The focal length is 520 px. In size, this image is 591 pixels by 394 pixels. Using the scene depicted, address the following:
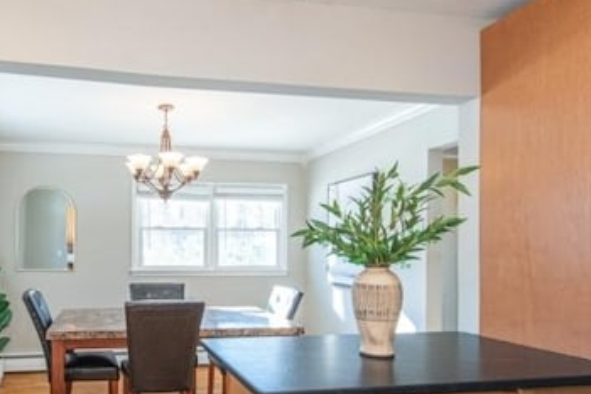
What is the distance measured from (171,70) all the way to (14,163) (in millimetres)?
3917

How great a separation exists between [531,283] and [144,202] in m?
4.33

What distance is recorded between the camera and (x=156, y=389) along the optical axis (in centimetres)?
326

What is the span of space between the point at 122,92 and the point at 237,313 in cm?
200

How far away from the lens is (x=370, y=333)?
1.98m

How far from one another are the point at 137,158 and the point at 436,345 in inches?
102

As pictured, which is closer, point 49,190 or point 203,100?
point 203,100

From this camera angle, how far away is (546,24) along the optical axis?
227cm

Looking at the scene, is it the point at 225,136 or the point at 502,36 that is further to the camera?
the point at 225,136

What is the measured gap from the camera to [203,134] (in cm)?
517

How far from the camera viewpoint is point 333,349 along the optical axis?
208 centimetres

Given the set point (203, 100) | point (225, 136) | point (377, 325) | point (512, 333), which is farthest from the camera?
point (225, 136)

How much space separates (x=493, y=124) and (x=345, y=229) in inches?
37.6

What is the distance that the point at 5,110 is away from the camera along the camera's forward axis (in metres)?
4.04

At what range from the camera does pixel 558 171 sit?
2.17 metres

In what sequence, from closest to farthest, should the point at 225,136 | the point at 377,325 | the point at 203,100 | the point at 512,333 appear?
the point at 377,325 → the point at 512,333 → the point at 203,100 → the point at 225,136

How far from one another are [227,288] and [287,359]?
4202 mm

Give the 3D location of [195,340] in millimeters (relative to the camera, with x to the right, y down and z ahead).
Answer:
(-657, 935, 3282)

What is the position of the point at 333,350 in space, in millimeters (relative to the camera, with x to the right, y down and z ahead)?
(141, 604, 2050)

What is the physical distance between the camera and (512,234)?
93.1 inches

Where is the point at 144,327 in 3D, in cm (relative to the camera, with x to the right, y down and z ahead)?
(-96, 82, 315)

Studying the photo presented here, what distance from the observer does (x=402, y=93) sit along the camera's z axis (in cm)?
255

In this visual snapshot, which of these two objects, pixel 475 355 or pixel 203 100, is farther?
pixel 203 100
